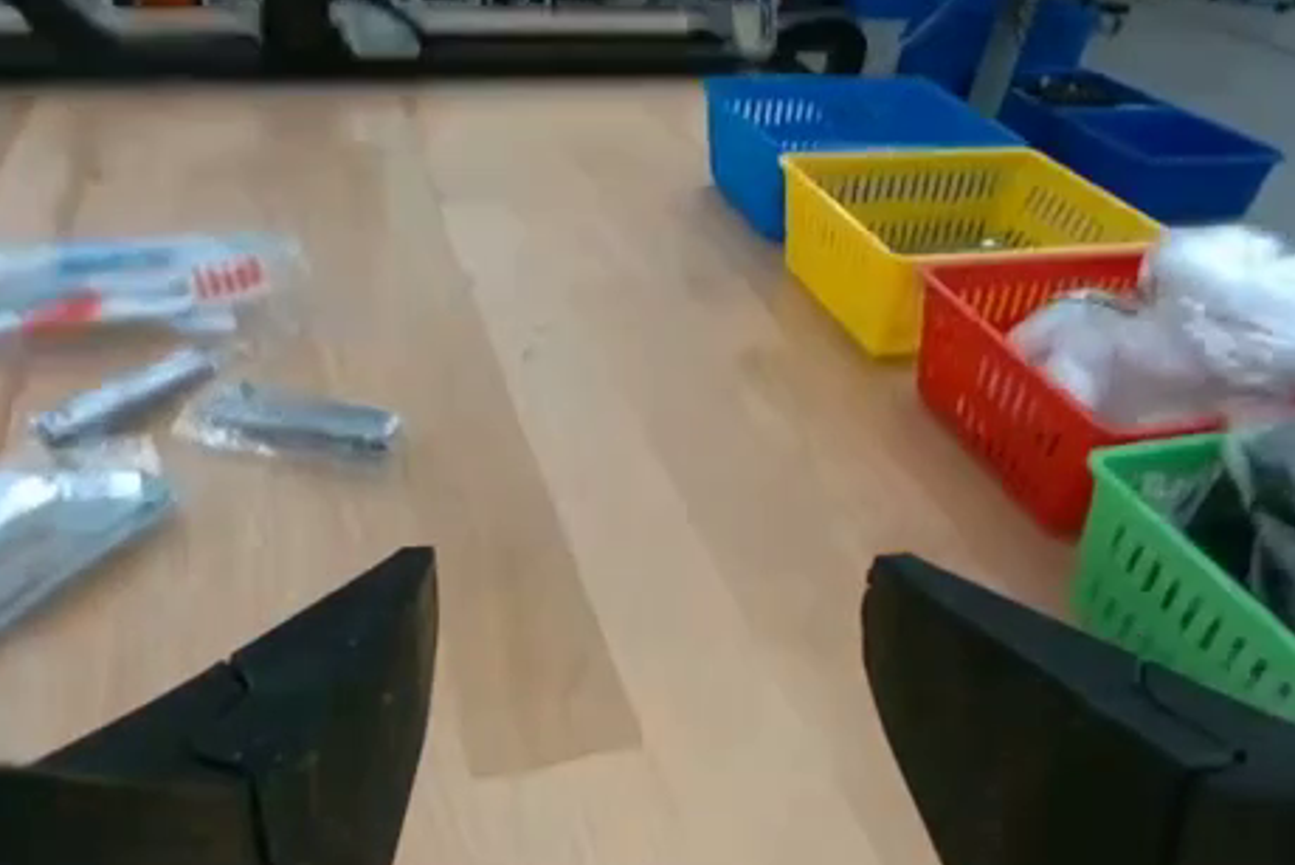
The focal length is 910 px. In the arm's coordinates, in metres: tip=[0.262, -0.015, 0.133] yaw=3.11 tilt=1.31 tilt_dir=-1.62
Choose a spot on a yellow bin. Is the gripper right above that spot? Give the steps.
Yellow bin: pixel (893, 212)
Spot straight below the gripper: below the image
Offset right in the image ~ 0.171 m
Offset up in the image ~ 0.375 m
Image right, in the arm's axes = (cos(yaw), sin(yaw)) = (cos(3.11), sin(3.11)) = (-1.000, 0.032)
Image up, in the arm's axes = (-sin(yaw), cos(yaw)) = (-0.032, -1.000)
Move = offset right * image right + offset up * image up = 0.171 * (-1.000, 0.032) + 0.375 * (-0.032, -1.000) = (-0.183, -0.370) m
New position = tip + move = (0.262, -0.015) + (-0.183, -0.370) = (0.079, -0.385) m
Distance to move = sqrt((-0.183)**2 + (-0.370)**2) = 0.413 m
Lined up (within 0.02 m)? 0.413 >= 0.02, so no
